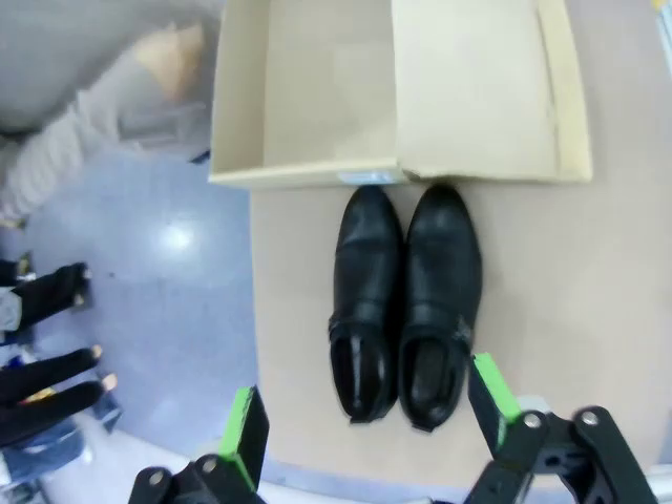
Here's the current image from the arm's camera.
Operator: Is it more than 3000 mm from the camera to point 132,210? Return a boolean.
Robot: false
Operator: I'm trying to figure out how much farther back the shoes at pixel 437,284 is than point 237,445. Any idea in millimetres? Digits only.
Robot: 282
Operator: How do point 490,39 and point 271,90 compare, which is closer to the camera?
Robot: point 490,39
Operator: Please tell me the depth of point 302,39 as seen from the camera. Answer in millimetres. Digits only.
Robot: 466
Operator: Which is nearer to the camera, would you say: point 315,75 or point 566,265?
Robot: point 566,265
